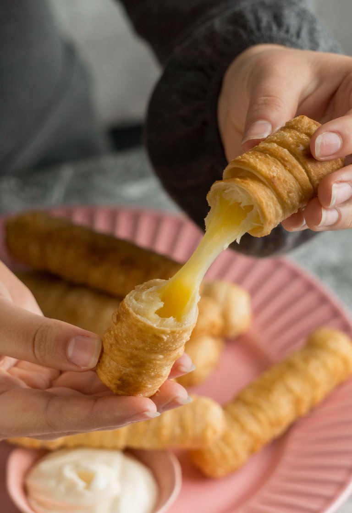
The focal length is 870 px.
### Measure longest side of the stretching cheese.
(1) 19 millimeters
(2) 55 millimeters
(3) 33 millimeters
2

